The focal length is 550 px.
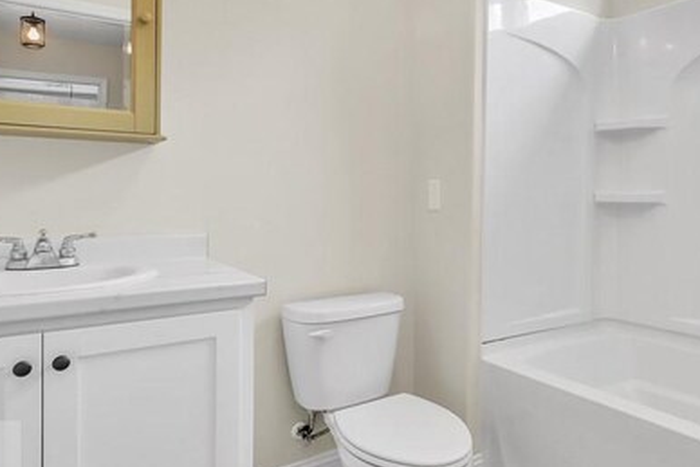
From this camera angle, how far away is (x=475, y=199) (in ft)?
6.62

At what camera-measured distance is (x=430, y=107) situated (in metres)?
2.19

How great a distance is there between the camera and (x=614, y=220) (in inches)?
92.3

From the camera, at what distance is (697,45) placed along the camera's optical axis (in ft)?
6.39

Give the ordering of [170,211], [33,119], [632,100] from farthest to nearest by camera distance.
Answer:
1. [632,100]
2. [170,211]
3. [33,119]

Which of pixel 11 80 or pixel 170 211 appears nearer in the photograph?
pixel 11 80

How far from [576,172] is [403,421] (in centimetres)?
131

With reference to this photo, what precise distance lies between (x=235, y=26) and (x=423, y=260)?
3.72ft

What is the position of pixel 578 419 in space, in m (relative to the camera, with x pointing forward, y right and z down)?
(1.67, 0.72, 0.59)

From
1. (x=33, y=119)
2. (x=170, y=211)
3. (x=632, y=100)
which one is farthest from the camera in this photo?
(x=632, y=100)

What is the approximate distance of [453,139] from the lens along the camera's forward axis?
6.81 ft

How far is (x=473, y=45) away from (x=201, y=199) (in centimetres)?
111

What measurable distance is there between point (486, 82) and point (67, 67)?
53.0 inches

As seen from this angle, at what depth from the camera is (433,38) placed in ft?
7.04

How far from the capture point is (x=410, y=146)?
89.9 inches

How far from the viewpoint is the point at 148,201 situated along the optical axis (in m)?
1.83

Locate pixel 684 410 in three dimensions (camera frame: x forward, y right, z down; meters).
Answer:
(2.05, 1.33, 0.71)

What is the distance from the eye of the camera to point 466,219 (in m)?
2.04

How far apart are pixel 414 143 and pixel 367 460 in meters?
1.26

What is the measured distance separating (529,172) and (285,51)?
106 centimetres

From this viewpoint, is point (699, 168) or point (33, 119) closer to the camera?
point (33, 119)

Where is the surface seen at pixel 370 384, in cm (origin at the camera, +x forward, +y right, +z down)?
(202, 9, 54)
